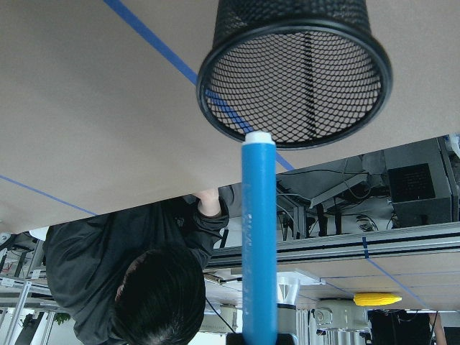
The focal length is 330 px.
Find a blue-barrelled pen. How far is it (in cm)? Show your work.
Position in the image: (259, 236)
Endpoints: (242, 238), (276, 237)
Apparent span = √((276 - 242)² + (238 - 237)²) = 34 px
Actual span ≈ 1.3 cm
Depth = focal length · actual span / apparent span = 330 · 1.3 / 34 = 12.6 cm
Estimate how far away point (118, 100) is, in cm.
32.4
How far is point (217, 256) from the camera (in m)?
1.19
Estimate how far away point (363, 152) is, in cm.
36.0
